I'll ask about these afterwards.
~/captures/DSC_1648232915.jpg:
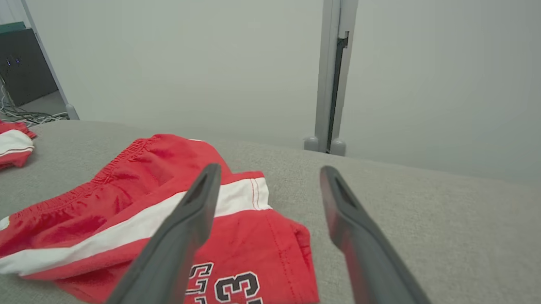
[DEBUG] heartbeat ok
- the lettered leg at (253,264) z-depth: 18.6 centimetres.
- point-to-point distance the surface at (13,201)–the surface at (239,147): 29.6 centimetres.
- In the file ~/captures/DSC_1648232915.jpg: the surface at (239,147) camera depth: 40.8 centimetres.
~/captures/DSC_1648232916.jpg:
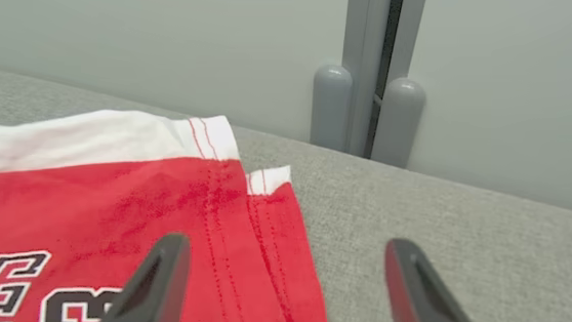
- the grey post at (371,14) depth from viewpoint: 44.5 centimetres.
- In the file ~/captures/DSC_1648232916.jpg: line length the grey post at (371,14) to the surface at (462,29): 7.7 centimetres.
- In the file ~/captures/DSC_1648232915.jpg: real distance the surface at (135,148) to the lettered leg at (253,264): 24.6 centimetres.
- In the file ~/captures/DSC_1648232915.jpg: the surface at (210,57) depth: 67.0 centimetres.
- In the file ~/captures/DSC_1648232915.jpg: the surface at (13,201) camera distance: 29.7 centimetres.
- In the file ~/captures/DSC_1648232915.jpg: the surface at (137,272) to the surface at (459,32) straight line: 61.3 centimetres.
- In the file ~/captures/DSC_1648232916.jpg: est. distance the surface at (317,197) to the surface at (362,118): 30.0 centimetres.
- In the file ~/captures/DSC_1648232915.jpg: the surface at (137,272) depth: 6.0 centimetres.
